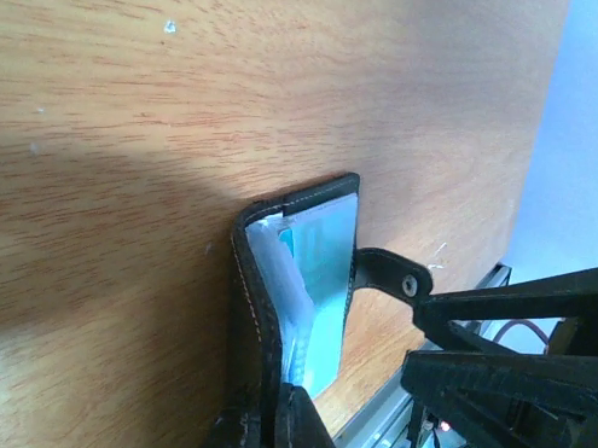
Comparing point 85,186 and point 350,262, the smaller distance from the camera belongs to point 85,186.
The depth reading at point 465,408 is 16.8 centimetres.
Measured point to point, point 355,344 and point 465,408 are 10.2 centimetres apart.
